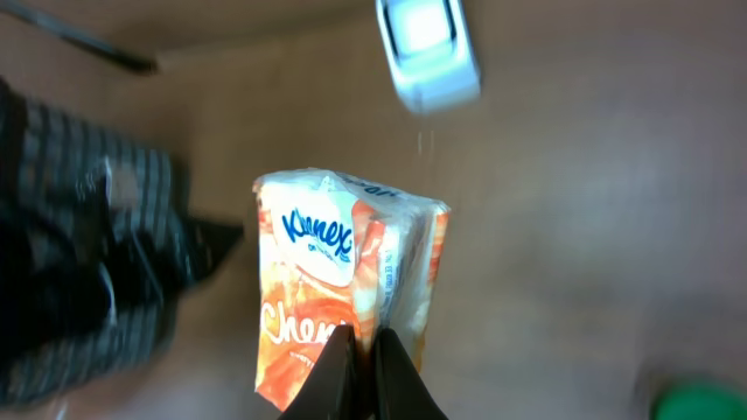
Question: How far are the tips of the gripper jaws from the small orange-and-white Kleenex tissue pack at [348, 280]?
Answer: 1.9cm.

